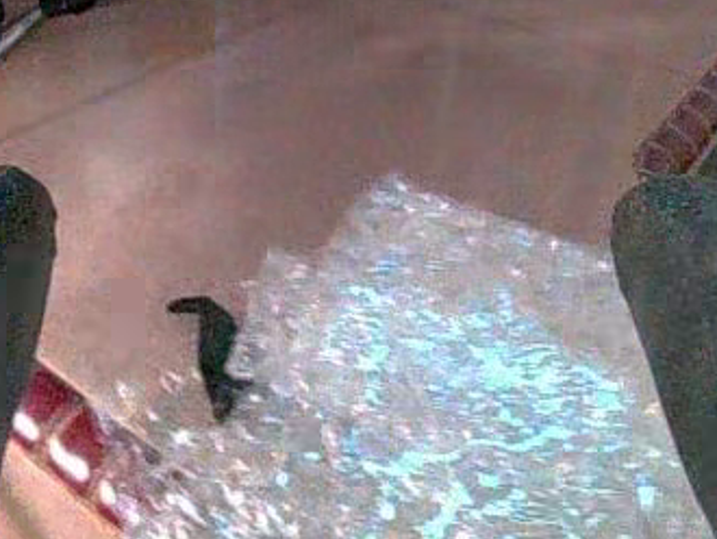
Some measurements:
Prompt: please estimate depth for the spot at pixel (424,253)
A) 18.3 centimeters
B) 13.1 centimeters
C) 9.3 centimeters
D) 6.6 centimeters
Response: A) 18.3 centimeters

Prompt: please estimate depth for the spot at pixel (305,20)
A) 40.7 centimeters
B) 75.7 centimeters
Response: A) 40.7 centimeters

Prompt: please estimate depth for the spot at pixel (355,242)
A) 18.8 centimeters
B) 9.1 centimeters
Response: A) 18.8 centimeters

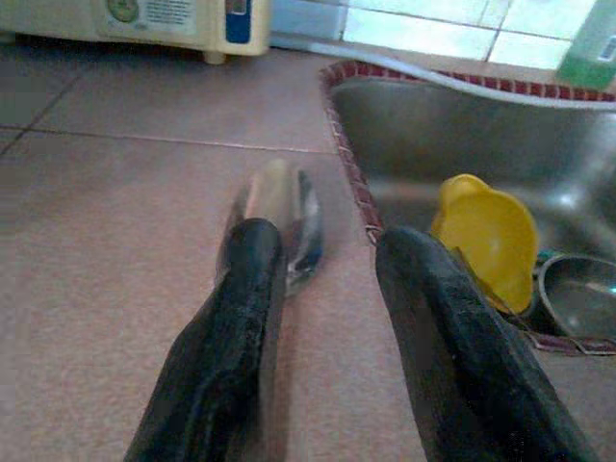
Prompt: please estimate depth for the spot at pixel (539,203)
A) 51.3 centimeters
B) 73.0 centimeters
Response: A) 51.3 centimeters

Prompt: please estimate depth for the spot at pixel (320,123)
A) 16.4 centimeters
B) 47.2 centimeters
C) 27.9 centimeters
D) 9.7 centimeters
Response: C) 27.9 centimeters

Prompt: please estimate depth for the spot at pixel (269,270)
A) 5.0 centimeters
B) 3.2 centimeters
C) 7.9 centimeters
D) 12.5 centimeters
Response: C) 7.9 centimeters

